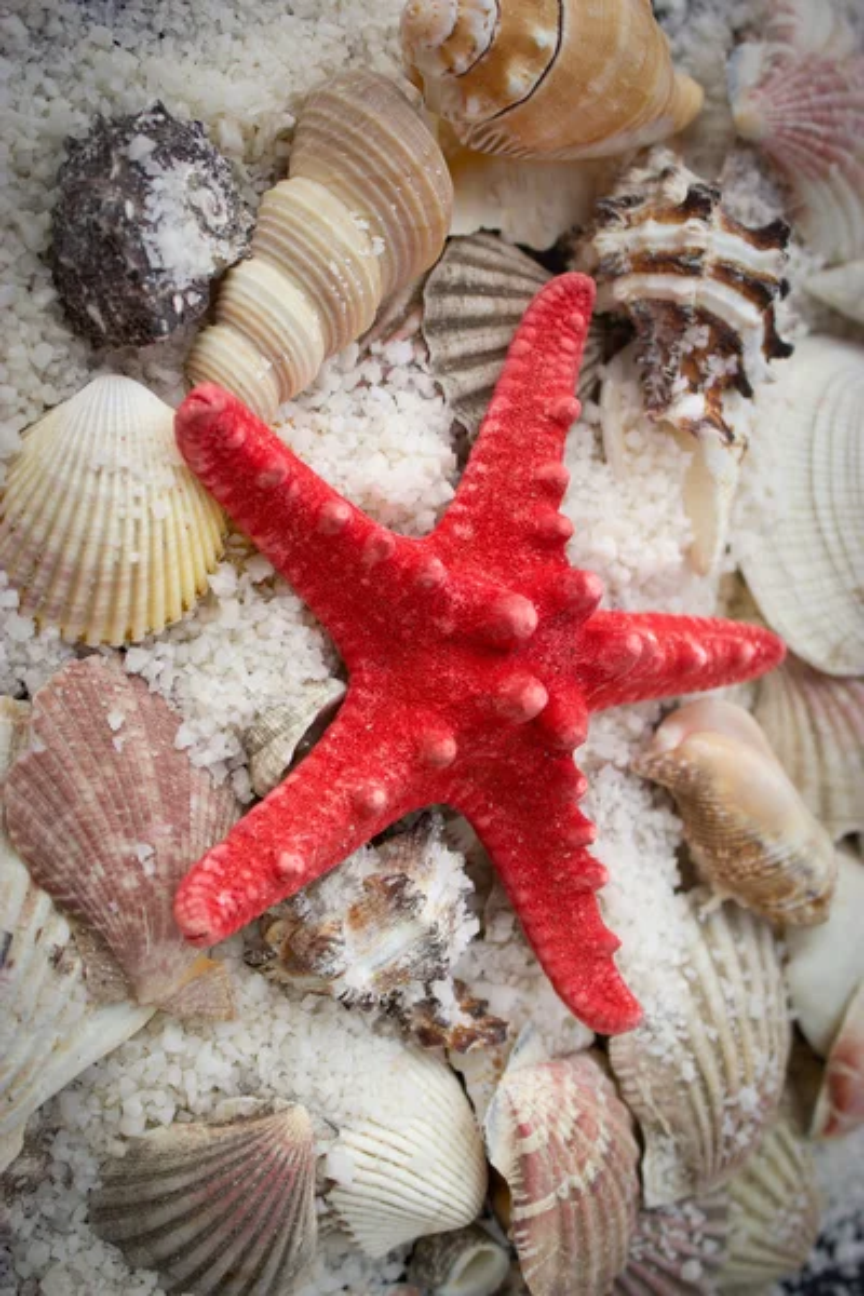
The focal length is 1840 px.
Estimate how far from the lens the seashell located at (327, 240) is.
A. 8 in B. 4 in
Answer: A
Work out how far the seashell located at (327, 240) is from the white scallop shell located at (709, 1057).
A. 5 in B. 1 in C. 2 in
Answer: A
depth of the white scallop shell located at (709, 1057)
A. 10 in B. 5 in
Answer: A
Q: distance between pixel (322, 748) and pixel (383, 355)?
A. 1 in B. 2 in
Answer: B
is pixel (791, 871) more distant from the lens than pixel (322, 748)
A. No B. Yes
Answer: B
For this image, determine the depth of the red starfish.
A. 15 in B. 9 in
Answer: B
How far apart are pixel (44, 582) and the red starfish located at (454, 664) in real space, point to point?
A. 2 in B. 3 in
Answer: A
